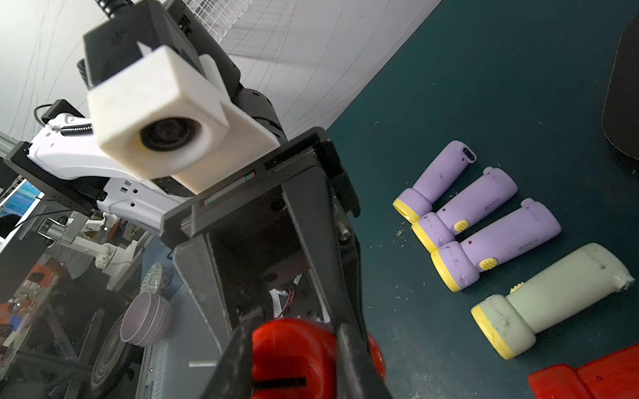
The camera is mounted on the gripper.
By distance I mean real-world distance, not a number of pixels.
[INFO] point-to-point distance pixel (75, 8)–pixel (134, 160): 63.4cm.
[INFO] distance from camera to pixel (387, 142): 57.9cm.
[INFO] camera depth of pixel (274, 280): 17.7cm.
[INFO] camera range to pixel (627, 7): 40.4cm.
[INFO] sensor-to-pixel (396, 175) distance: 52.5cm.
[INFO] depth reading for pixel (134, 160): 9.0cm.
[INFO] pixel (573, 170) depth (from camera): 36.1cm.
